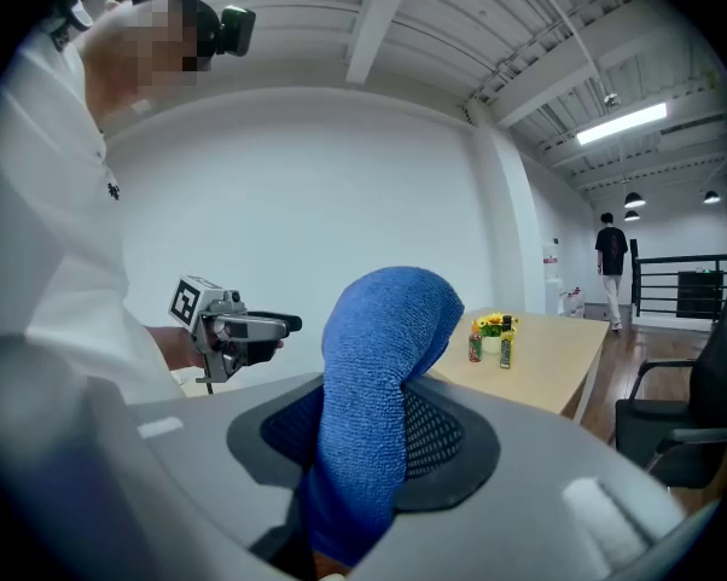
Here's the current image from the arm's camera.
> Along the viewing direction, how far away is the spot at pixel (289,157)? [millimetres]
1020 millimetres.
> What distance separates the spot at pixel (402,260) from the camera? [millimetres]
1250 millimetres.
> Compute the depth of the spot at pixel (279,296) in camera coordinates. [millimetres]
1041 millimetres.
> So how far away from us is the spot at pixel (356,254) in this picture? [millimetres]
1163 millimetres.
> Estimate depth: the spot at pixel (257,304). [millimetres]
1004 millimetres.
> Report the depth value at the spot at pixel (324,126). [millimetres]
1069 millimetres.
